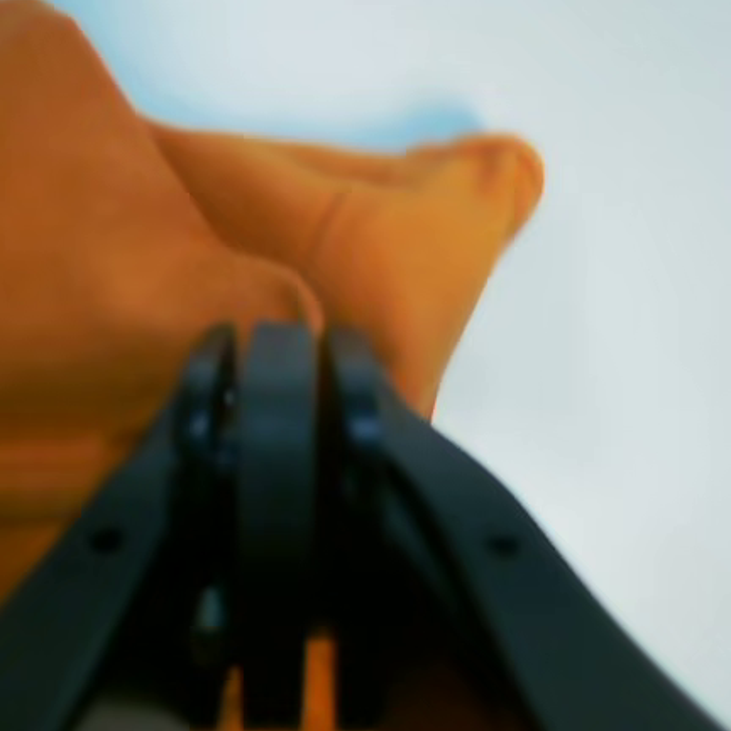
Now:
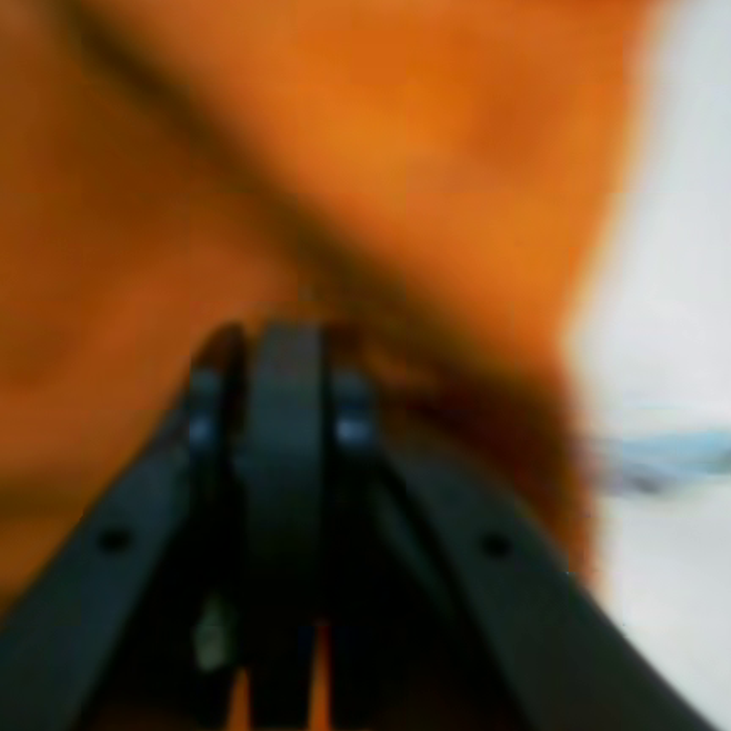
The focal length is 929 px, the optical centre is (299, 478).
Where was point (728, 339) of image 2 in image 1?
hidden
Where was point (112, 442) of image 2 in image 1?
hidden
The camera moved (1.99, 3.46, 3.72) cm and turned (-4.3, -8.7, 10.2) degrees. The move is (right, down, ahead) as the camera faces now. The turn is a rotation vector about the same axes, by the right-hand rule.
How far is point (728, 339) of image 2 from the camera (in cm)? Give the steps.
In image 1: hidden, so can't triangulate
Depth by eye ≈ 14.9 cm
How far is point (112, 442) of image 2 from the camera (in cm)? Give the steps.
In image 1: hidden, so can't triangulate
Depth by eye ≈ 14.4 cm
